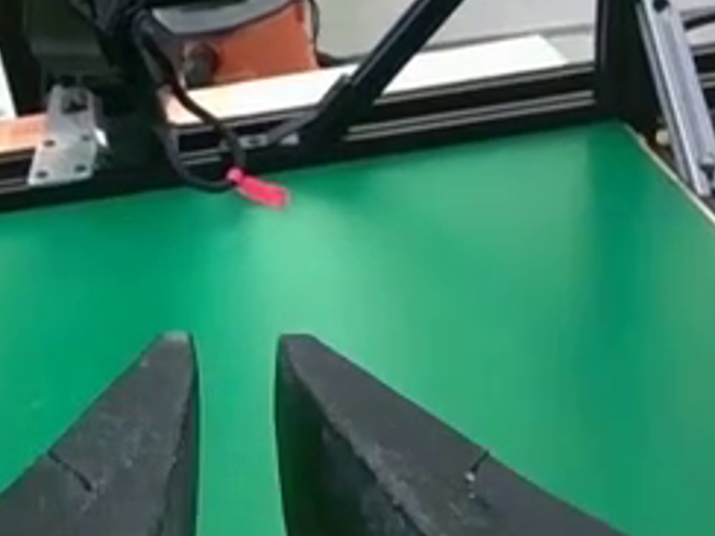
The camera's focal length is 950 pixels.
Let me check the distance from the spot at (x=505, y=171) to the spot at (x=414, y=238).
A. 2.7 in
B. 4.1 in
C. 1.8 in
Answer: B. 4.1 in
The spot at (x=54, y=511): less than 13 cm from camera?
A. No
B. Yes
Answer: B. Yes
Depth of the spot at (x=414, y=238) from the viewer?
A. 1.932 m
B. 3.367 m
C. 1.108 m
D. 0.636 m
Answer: D. 0.636 m
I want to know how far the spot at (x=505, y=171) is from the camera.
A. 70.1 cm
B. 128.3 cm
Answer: A. 70.1 cm
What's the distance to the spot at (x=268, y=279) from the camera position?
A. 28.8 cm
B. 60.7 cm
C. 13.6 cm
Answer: B. 60.7 cm
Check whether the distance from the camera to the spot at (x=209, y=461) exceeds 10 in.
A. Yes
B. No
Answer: A. Yes
